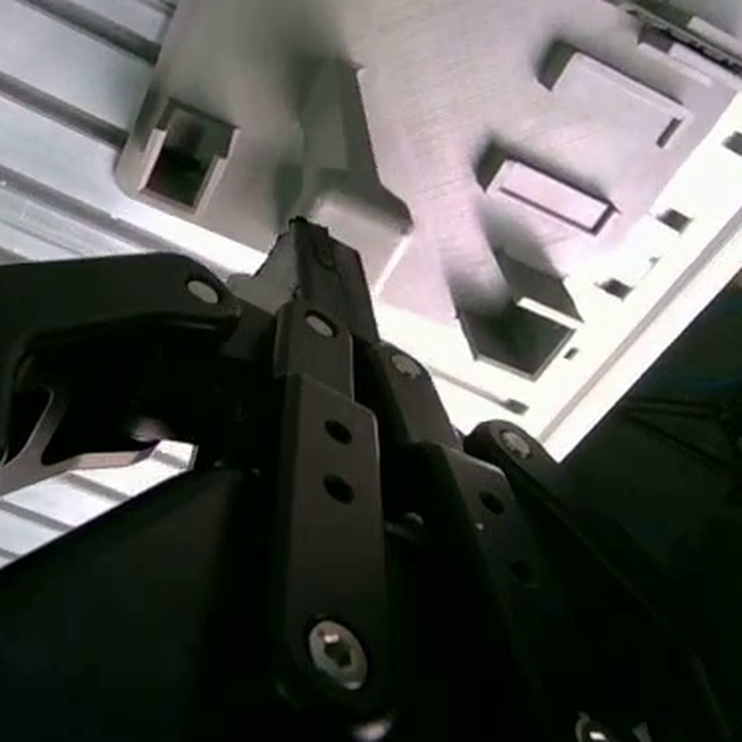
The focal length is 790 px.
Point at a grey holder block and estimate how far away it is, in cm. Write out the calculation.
Position in the image: (580, 80)
Endpoints: (547, 64), (680, 130)
Size in the image = √((680 - 547)² + (130 - 64)²) = 148 px
Actual size ≈ 6.0 cm
Depth = focal length × actual size / size in the image = 790 × 6.0 / 148 = 32.0 cm
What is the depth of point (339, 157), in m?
0.225
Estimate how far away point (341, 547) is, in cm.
7.8
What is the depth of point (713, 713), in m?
0.082
